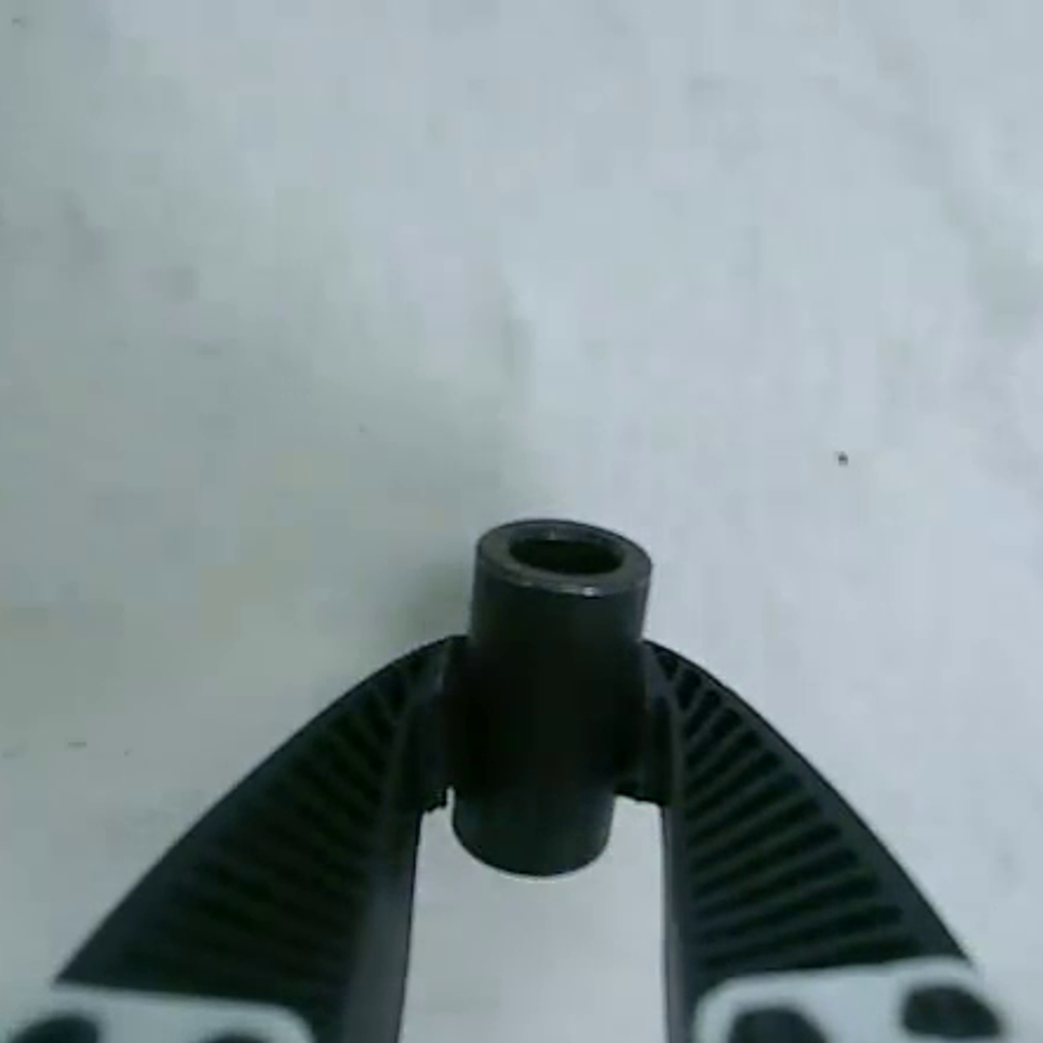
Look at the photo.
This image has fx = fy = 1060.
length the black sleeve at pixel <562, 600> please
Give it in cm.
4.2
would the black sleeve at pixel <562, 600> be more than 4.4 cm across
No.
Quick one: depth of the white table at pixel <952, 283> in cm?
12.9
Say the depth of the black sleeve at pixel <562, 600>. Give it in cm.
11.2
